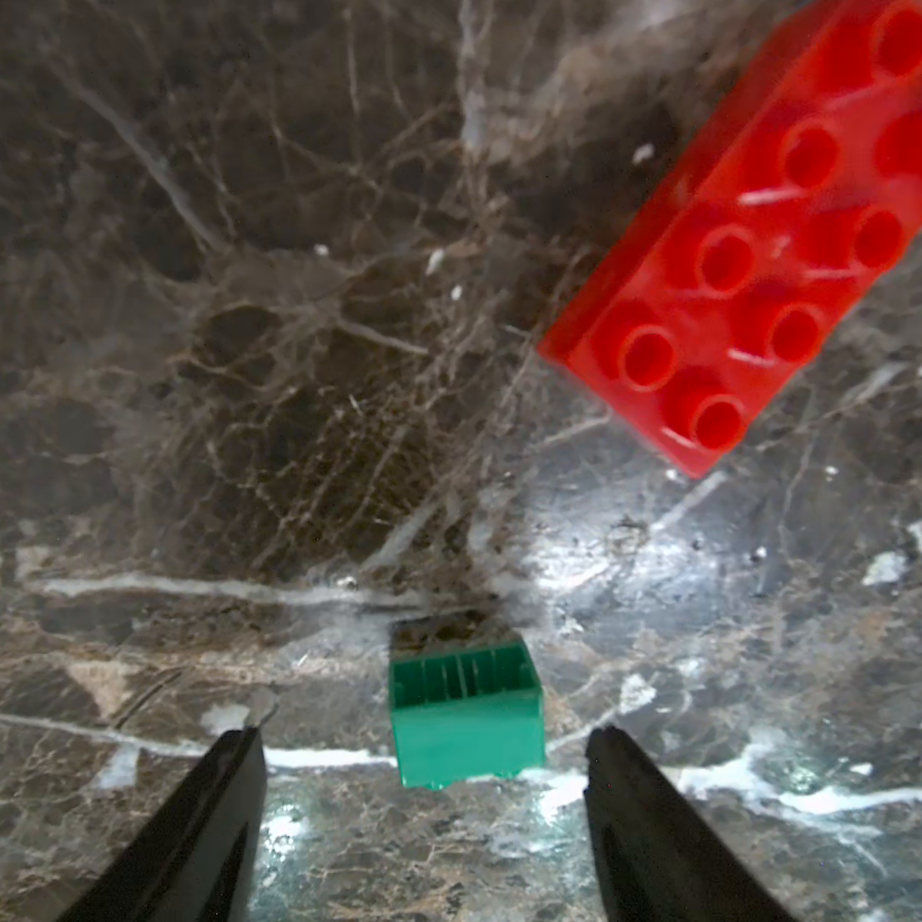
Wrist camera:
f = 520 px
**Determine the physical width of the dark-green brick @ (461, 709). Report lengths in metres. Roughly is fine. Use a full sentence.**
Width-wise, the dark-green brick @ (461, 709) comes in at 0.03 m.

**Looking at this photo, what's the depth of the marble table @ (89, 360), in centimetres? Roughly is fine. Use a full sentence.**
The camera is separated from the marble table @ (89, 360) by 9 cm.

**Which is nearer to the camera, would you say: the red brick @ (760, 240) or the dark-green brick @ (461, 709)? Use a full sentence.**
Of the red brick @ (760, 240) and the dark-green brick @ (461, 709), the one in front from the camera's view is the red brick.

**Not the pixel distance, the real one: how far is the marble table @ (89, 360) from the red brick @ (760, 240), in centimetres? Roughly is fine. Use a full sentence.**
A straight line from the marble table @ (89, 360) to the red brick @ (760, 240) would be 11 cm long.

